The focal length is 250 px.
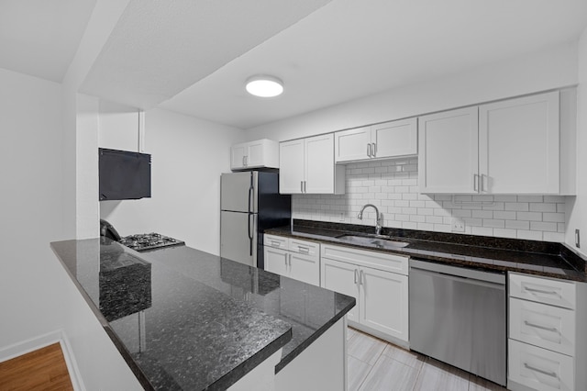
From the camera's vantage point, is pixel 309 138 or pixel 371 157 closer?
pixel 371 157

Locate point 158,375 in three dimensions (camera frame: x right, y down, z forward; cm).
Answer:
(-24, 31, 44)

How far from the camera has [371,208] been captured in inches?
123

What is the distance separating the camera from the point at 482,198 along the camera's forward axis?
239 cm

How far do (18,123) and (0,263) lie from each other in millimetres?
1224

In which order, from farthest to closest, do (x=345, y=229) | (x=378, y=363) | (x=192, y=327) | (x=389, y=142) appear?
(x=345, y=229) > (x=389, y=142) > (x=378, y=363) > (x=192, y=327)

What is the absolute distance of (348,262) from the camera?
2635mm

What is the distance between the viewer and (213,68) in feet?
4.58

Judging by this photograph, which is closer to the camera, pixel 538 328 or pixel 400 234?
pixel 538 328

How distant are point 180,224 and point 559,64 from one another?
3.98 metres

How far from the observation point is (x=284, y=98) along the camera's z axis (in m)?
2.89

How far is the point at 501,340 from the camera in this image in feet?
6.02

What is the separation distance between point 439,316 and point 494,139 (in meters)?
1.52

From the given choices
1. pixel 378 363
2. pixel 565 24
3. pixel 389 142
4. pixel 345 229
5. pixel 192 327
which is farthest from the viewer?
pixel 345 229

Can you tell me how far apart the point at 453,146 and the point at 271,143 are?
2.22 meters

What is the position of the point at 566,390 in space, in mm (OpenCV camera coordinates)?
(1756, 1254, 1641)

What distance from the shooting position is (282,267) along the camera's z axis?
10.6ft

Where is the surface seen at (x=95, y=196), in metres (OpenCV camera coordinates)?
(-1.39, 0.01, 1.79)

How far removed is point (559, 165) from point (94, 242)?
328 centimetres

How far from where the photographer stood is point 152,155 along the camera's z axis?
3.13 metres

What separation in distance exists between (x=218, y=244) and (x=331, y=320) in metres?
3.09

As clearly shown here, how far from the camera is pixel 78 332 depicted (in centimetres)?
159

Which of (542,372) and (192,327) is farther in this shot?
(542,372)
